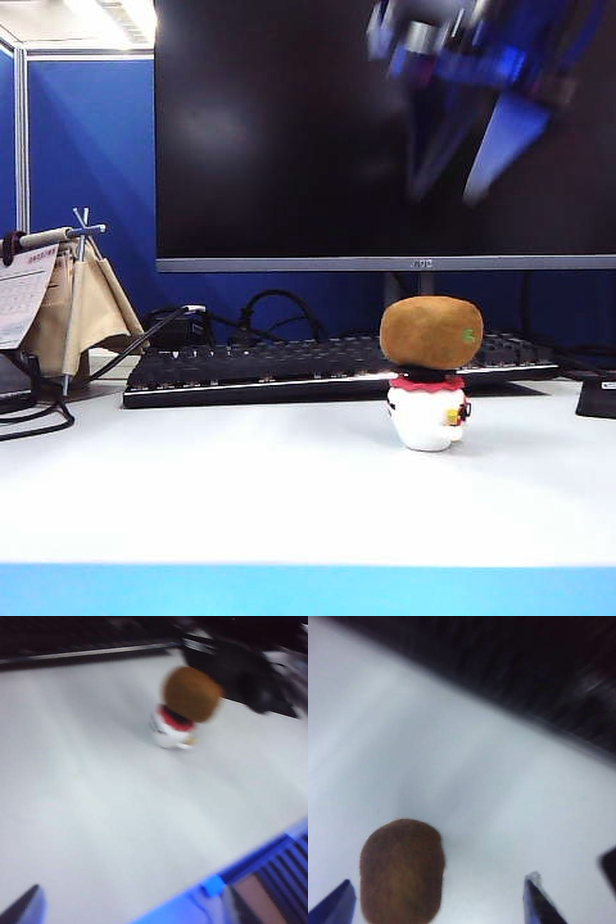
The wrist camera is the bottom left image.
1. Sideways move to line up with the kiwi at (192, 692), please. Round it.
4 centimetres right
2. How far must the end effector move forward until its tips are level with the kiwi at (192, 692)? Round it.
28 centimetres
